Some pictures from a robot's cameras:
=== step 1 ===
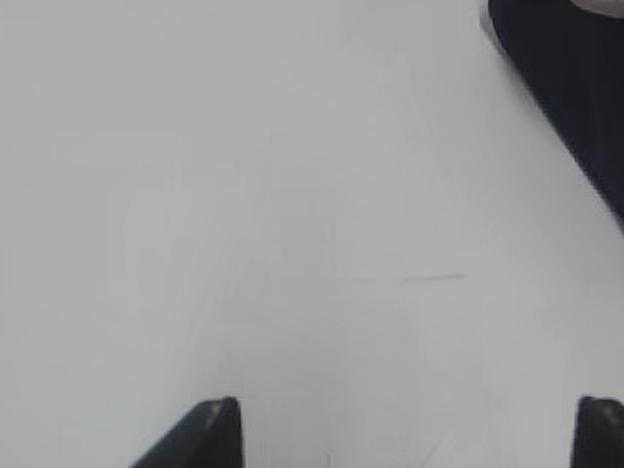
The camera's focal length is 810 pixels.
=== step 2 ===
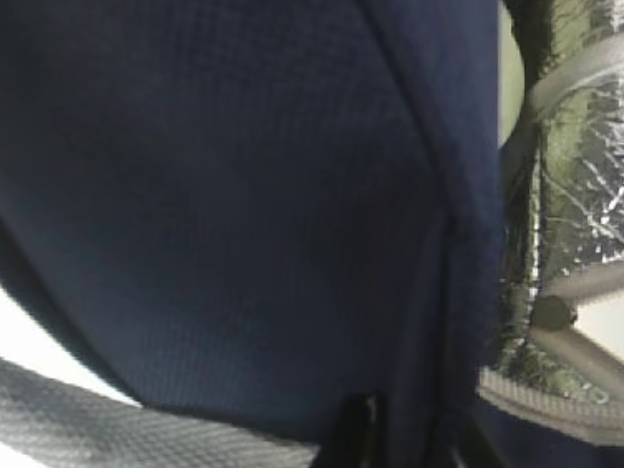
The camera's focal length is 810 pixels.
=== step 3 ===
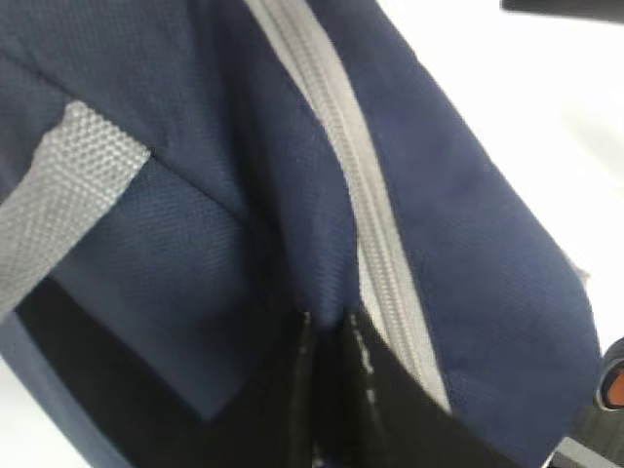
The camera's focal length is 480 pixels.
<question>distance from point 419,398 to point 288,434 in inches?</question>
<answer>0.9 inches</answer>
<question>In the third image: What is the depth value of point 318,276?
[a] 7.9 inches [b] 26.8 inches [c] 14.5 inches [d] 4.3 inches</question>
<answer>[d]</answer>
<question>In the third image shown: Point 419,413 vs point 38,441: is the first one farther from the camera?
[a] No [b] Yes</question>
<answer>[a]</answer>
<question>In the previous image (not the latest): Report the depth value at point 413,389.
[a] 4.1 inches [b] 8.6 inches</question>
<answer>[a]</answer>
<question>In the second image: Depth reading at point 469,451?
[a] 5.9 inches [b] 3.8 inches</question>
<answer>[b]</answer>
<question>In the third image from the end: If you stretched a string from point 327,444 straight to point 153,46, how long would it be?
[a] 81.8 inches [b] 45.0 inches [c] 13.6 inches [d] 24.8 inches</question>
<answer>[c]</answer>
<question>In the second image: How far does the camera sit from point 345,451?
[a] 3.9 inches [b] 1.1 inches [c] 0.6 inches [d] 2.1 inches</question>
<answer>[a]</answer>
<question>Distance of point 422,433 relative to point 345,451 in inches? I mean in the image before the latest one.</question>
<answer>0.4 inches</answer>
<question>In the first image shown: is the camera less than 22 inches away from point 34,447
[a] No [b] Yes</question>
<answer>[b]</answer>
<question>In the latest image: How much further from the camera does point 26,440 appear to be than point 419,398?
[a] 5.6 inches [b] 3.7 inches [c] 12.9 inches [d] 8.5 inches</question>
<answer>[d]</answer>
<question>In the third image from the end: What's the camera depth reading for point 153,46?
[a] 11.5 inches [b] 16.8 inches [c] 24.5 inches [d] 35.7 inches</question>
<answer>[c]</answer>
